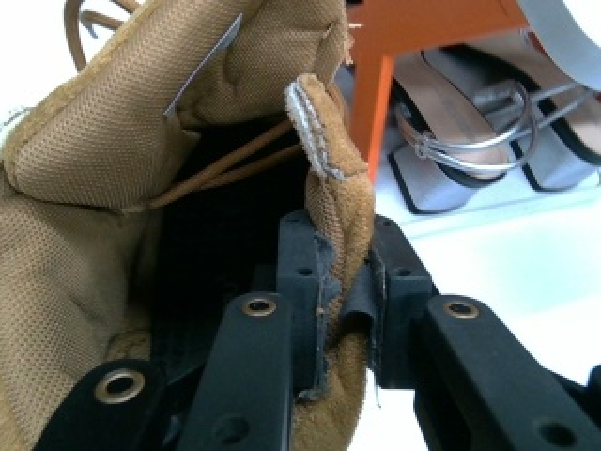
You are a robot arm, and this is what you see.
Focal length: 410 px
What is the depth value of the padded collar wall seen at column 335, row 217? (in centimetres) 9.2 centimetres
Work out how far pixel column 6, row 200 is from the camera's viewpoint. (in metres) 0.091 metres
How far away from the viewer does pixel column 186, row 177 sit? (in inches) 5.3 inches
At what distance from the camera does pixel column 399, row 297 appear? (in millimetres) 78 millimetres
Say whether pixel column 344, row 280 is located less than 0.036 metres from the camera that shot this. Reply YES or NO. NO
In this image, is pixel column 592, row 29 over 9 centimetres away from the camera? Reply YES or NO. YES
